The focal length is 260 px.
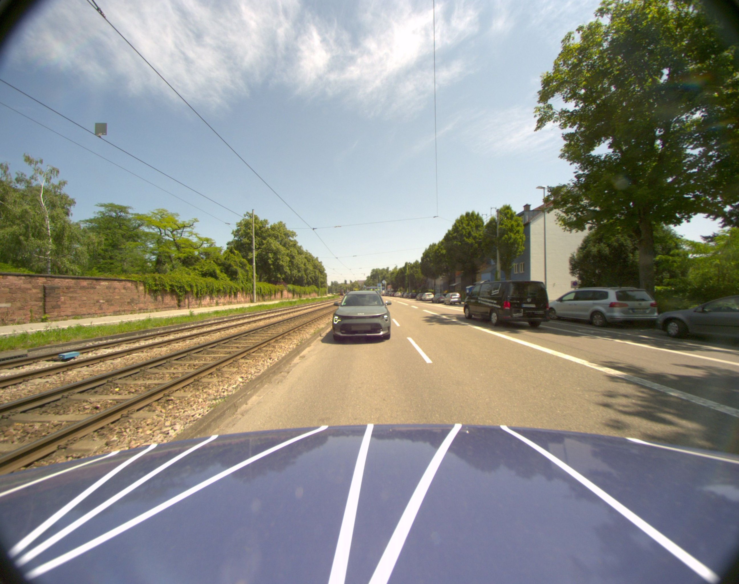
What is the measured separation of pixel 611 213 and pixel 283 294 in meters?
42.9

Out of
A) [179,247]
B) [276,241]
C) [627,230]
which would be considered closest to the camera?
[627,230]

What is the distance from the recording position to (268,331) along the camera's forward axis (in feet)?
37.7

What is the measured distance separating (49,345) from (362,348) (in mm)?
8732

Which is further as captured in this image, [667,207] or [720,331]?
[667,207]

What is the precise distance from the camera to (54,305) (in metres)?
11.7

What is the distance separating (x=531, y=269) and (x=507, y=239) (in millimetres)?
5011

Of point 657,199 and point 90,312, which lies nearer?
point 657,199

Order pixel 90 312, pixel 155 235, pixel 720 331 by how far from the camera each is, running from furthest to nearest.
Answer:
pixel 155 235
pixel 90 312
pixel 720 331

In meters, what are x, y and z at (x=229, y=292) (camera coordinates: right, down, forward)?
(-14.58, -0.20, 26.76)

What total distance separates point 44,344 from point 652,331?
2037 cm

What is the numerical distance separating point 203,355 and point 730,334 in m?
14.4

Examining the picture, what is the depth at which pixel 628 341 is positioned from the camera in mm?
8422

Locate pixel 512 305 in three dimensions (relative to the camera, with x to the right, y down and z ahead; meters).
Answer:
(5.18, 0.38, 9.50)

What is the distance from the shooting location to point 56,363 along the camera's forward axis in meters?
6.17

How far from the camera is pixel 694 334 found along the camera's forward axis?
7.90 meters

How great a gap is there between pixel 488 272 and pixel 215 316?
102 ft

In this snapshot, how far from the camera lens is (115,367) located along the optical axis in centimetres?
608

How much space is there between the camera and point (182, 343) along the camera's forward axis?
8.50 metres

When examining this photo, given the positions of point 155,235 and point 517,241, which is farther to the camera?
point 155,235

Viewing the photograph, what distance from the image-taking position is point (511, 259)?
1121 inches

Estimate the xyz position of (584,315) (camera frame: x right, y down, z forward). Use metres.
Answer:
(9.81, 0.93, 11.90)

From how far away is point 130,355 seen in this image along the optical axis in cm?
669
